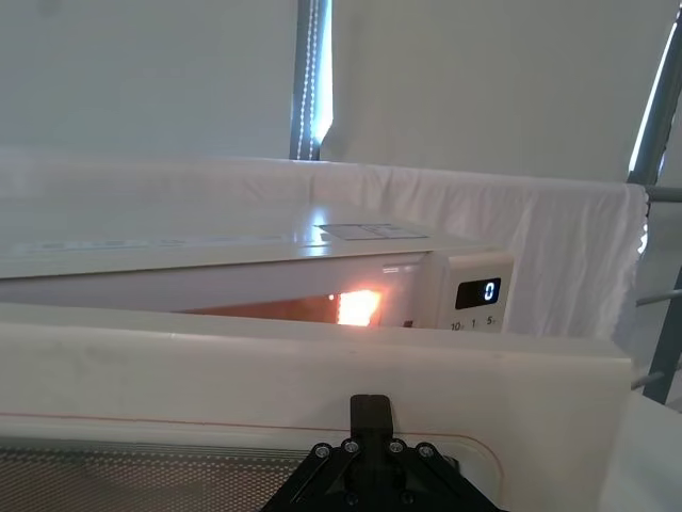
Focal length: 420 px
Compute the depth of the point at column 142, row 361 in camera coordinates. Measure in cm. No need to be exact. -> 16cm
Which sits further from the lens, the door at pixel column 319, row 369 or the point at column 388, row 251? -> the point at column 388, row 251
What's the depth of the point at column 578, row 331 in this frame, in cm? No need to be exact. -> 112cm
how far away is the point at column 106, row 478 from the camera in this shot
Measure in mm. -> 166mm
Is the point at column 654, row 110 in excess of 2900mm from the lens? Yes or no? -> no
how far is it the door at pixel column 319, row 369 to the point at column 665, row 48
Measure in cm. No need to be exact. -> 187cm
